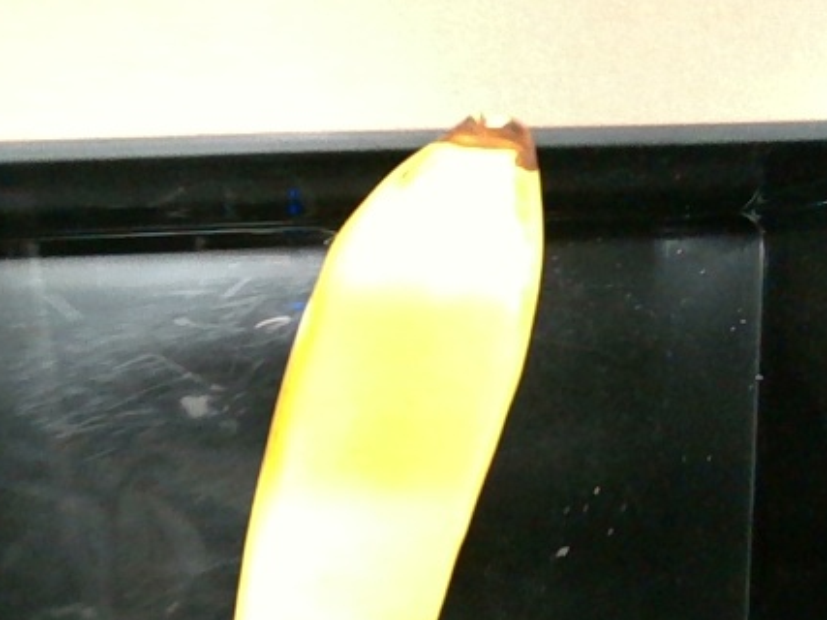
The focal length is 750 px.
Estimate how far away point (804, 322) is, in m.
0.234
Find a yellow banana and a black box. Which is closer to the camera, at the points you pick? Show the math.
Yellow banana: pixel (376, 502), depth ≈ 11.6 cm
Black box: pixel (49, 446), depth ≈ 23.6 cm
Depths: 11.6 < 23.6
Answer: yellow banana
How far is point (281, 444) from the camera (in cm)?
11.6
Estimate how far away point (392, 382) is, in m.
0.112
